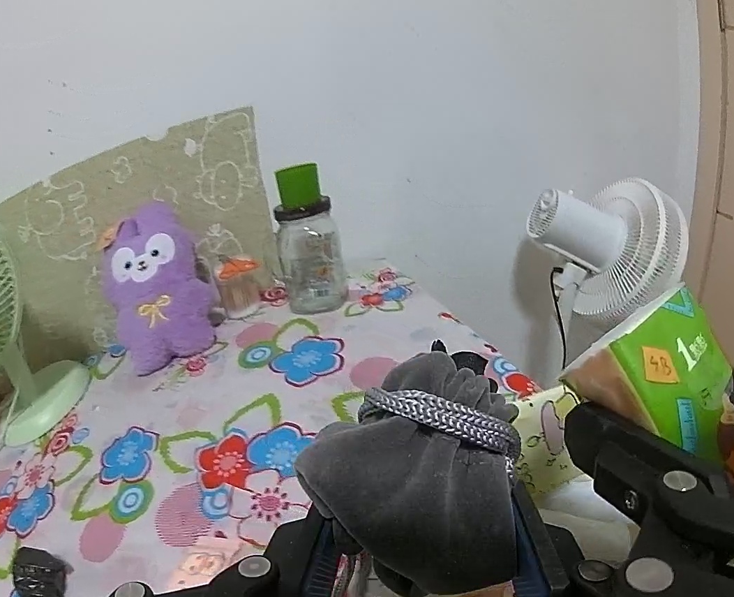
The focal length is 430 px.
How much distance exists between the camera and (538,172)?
756 millimetres

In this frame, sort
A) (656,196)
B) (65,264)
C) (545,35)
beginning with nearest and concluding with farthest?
(65,264) → (656,196) → (545,35)

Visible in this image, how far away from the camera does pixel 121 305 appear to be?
0.484 m

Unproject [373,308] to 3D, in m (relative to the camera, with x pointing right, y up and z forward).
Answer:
(0.008, -0.013, 0.539)

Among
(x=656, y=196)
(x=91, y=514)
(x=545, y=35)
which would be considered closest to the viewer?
(x=91, y=514)

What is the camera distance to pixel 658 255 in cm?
54.1

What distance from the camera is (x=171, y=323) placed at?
48.8cm

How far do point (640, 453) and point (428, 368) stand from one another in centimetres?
5.4

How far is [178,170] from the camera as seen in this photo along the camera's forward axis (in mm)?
556

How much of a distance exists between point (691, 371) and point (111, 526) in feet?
1.306

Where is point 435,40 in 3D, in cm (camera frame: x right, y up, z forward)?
(9.4, 42.3, 60.1)

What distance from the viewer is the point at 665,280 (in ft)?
1.782

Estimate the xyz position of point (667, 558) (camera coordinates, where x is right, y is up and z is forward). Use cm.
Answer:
(4.5, -3.8, 4.4)

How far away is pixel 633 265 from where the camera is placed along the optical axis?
23.09 inches

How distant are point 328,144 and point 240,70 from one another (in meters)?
0.179

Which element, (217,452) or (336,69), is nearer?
(217,452)

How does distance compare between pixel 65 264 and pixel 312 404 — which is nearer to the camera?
pixel 312 404

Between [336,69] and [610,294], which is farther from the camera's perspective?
[610,294]

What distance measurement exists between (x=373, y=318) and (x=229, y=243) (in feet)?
0.861

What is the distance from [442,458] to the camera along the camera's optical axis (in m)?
0.085

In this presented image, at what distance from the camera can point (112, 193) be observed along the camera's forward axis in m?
0.528

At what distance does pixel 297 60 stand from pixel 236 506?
22.33 inches

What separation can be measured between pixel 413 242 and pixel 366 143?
18.9cm
